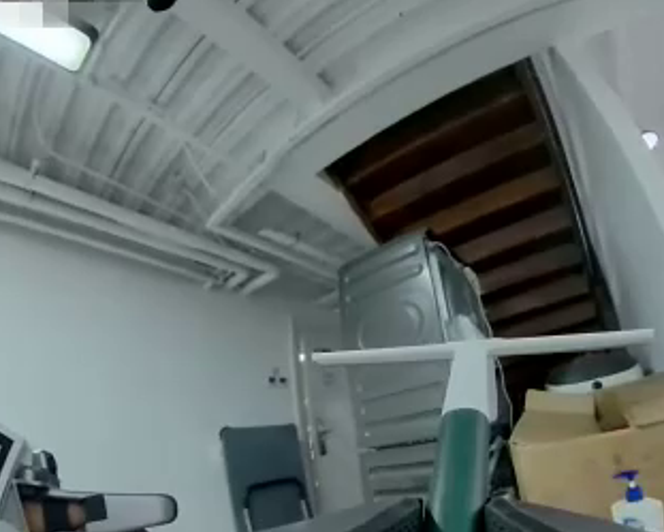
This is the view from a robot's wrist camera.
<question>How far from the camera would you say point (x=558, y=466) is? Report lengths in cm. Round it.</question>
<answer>47</answer>
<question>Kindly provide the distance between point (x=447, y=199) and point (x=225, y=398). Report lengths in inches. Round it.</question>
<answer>80</answer>
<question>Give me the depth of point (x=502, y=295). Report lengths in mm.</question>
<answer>2134</answer>
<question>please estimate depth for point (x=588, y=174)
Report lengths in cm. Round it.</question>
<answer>142</answer>
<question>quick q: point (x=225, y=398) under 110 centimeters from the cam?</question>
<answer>No</answer>
